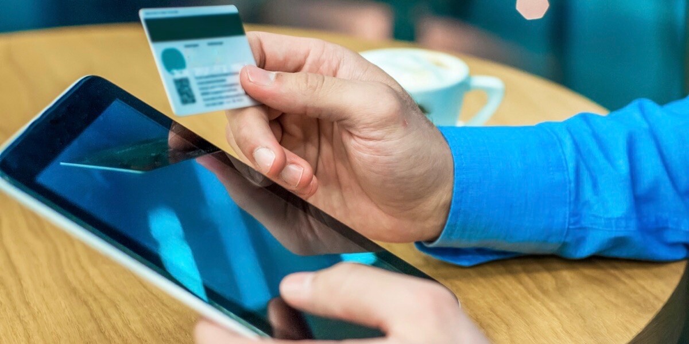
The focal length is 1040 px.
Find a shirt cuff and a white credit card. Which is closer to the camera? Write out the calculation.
Shirt cuff: pixel (503, 195), depth ~ 58.9 cm
White credit card: pixel (200, 56), depth ~ 53.2 cm
Depths: 53.2 < 58.9
Closer to the camera: white credit card
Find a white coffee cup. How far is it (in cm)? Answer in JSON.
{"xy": [438, 82], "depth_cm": 65.0}
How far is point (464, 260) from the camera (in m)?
0.57
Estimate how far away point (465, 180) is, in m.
0.59
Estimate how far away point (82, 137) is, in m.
0.50
